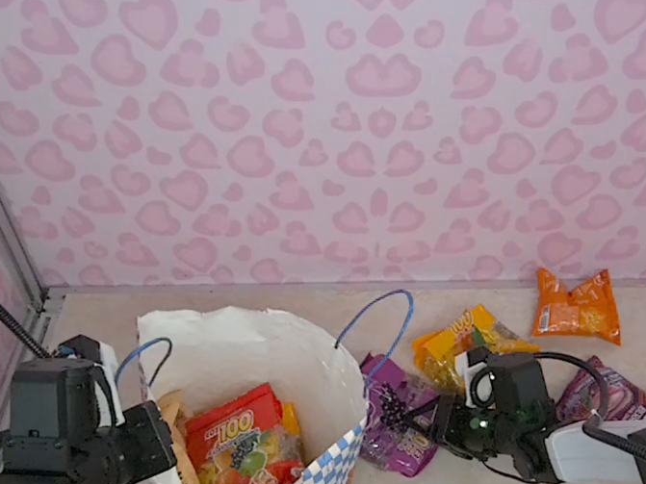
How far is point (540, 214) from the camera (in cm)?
116.1
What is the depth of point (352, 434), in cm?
74.1
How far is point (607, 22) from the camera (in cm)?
93.2
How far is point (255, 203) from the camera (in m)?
1.137
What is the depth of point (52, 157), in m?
1.056
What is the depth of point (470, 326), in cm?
108.7
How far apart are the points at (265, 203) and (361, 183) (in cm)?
15.7
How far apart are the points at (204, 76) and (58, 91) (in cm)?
20.1
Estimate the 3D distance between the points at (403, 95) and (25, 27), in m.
0.498
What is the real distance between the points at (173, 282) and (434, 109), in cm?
53.1
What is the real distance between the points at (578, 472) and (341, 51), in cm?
61.2
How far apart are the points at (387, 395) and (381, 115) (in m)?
0.398
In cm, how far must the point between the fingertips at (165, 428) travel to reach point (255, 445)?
12.9
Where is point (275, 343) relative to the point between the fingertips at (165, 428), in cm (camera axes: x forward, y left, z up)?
11.5, -10.7, 9.2
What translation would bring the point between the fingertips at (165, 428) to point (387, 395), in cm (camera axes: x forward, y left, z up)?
23.2, -25.0, 2.0
